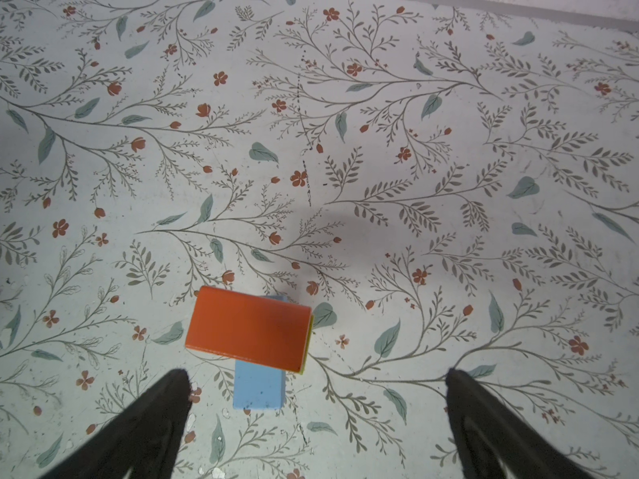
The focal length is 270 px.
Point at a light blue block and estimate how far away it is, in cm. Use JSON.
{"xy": [258, 387], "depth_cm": 15.5}
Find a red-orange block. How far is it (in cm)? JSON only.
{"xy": [248, 328], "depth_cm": 13.4}
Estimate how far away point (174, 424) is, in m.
0.09
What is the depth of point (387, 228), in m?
0.25
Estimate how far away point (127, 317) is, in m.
0.24
